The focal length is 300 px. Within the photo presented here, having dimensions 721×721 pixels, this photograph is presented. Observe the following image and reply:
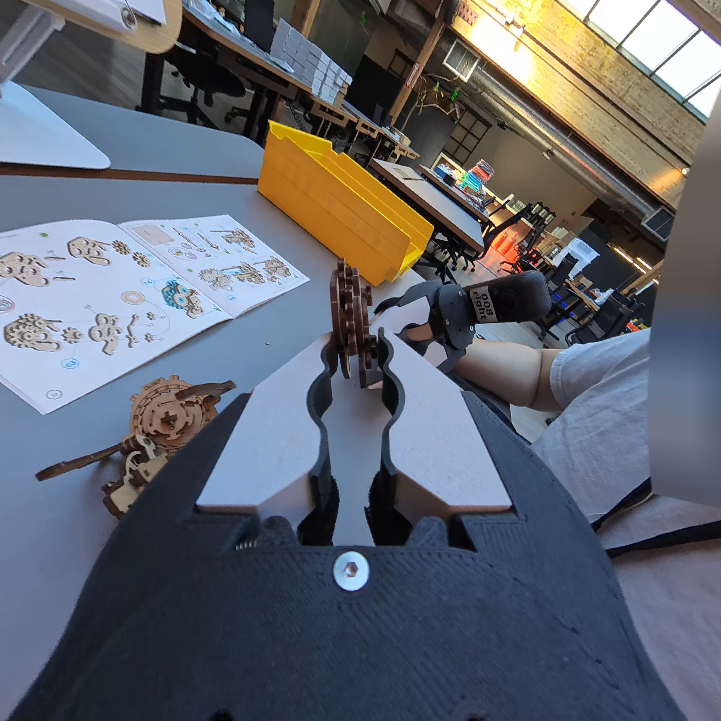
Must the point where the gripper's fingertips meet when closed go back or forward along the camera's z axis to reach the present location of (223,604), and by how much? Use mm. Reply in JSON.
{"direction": "back", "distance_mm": 106}

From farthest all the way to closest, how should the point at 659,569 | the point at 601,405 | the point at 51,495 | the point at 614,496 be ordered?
the point at 601,405
the point at 614,496
the point at 659,569
the point at 51,495

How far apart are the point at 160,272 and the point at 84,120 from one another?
0.965ft

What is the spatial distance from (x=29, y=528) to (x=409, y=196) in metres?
1.924

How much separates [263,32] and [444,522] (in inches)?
178.36

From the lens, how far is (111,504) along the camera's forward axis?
0.117m

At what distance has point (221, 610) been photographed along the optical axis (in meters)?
0.046

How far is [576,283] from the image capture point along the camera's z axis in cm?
445.3

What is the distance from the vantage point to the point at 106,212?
29.2cm

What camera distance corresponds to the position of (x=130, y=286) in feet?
0.799

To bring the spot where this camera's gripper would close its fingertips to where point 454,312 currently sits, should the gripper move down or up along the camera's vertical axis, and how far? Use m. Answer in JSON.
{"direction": "up", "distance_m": 0.037}

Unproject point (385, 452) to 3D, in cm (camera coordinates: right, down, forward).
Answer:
(0.6, 2.3, 7.5)

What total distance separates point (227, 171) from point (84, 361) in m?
0.447

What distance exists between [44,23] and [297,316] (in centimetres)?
32.3

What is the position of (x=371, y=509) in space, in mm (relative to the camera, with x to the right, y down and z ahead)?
(9, 114, 233)

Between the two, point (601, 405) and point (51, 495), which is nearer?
point (51, 495)

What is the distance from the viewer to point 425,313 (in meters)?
0.303

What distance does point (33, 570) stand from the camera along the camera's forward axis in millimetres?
130

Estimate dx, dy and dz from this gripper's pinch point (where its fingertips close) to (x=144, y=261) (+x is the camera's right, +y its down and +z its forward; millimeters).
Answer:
(-191, -73, 116)

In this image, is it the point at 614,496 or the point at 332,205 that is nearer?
the point at 614,496

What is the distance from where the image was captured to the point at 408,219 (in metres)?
0.633

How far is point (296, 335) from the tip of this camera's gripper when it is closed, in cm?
18.7

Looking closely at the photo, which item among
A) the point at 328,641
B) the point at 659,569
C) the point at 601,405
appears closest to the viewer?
the point at 328,641

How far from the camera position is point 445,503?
64 mm

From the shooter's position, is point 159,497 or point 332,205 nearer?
point 159,497

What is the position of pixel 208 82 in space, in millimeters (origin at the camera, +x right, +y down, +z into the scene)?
(-1097, -2016, 2190)

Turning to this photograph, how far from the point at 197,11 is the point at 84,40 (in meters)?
1.987
